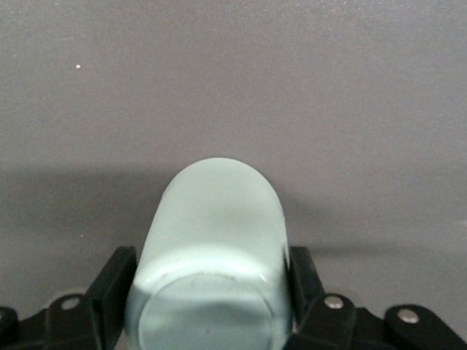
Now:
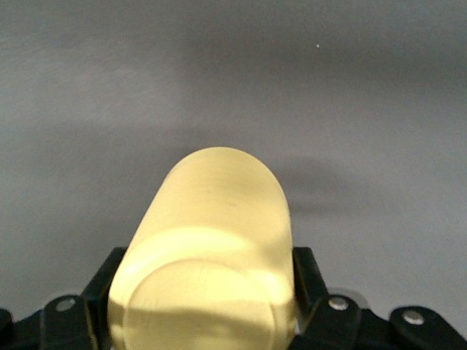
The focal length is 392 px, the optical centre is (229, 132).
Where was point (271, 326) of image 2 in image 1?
moved
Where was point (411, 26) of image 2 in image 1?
out of view
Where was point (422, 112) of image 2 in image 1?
out of view
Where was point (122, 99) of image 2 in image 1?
out of view
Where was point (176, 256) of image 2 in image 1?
moved
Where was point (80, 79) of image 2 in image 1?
out of view
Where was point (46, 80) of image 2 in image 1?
out of view
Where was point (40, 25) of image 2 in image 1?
out of view
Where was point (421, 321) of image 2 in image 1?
on the gripper
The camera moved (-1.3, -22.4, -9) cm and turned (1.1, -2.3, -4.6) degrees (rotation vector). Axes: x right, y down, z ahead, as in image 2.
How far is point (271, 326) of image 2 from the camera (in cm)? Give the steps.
In image 1: it moved, so can't triangulate
Depth by eye: about 11.0 cm
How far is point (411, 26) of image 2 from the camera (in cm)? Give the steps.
In image 1: out of view, so can't triangulate
Depth by eye: about 25.2 cm
